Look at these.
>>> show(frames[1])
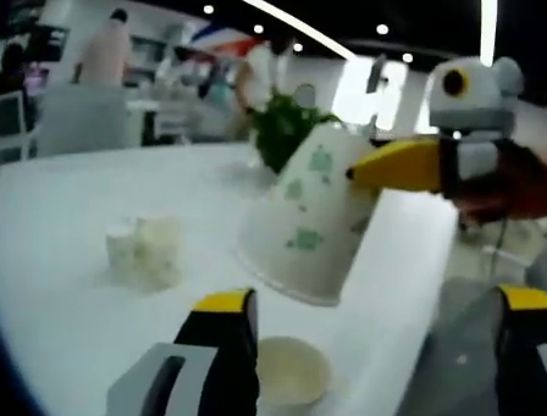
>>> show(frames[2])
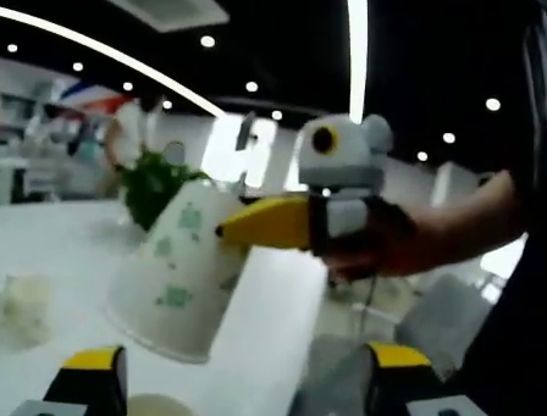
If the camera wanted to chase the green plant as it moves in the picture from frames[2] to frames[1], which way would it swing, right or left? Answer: right
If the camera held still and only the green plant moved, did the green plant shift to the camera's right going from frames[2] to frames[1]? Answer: yes
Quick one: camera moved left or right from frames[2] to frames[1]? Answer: left
